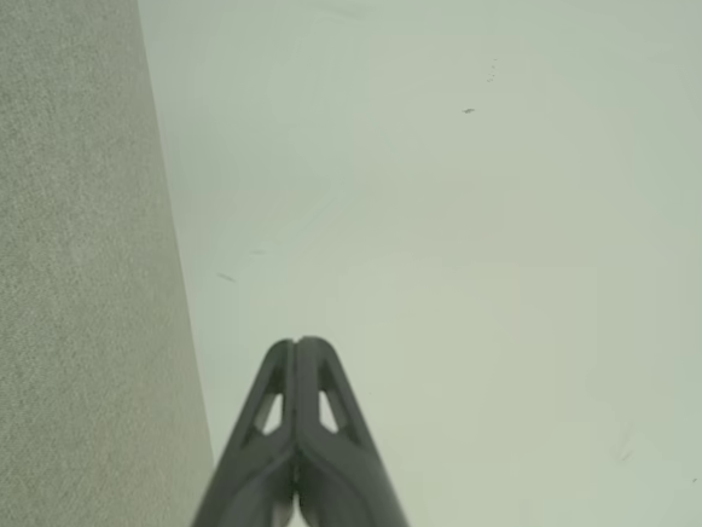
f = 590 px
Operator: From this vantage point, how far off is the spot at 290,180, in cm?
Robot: It's roughly 58.2cm from the lens.
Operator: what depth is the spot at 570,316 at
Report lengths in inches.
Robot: 23.7in from the camera.
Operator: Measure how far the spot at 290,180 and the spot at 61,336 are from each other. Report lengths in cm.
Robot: Roughly 32.5cm.
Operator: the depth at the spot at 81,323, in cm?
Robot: 32.5cm or so.
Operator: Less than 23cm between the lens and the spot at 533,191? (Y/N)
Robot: N.
